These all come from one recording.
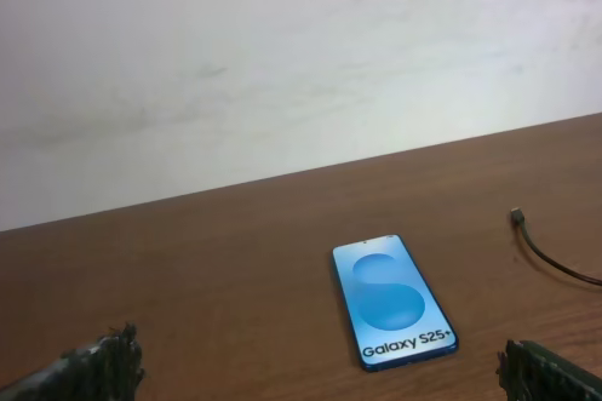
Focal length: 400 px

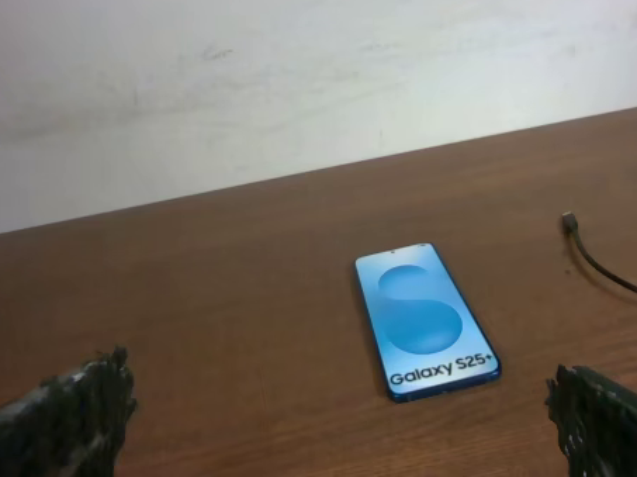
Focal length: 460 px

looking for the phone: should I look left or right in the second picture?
right
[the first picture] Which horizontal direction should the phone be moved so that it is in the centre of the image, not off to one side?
left
